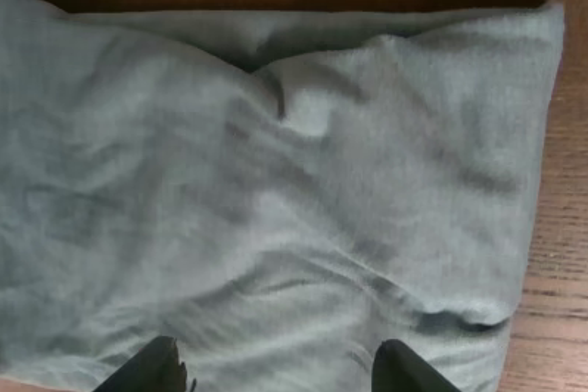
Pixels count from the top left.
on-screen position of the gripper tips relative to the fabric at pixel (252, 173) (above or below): below
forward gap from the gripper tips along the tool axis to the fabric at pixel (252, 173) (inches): 3.5
